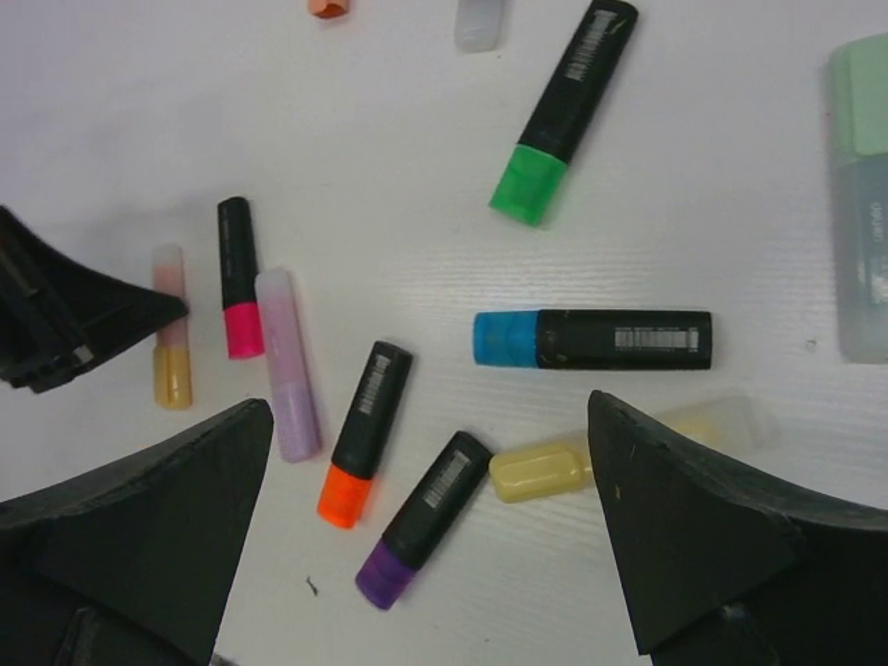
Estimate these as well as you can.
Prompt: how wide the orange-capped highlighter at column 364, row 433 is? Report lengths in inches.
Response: 1.0 inches

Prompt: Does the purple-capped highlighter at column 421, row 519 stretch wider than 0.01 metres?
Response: yep

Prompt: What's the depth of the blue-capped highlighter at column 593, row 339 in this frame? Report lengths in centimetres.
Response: 23.8 centimetres

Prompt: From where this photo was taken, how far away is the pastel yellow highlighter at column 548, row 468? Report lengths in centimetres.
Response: 24.5 centimetres

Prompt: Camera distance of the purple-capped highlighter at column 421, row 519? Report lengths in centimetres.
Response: 27.8 centimetres

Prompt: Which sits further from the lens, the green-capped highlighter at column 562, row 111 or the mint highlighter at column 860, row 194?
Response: the green-capped highlighter

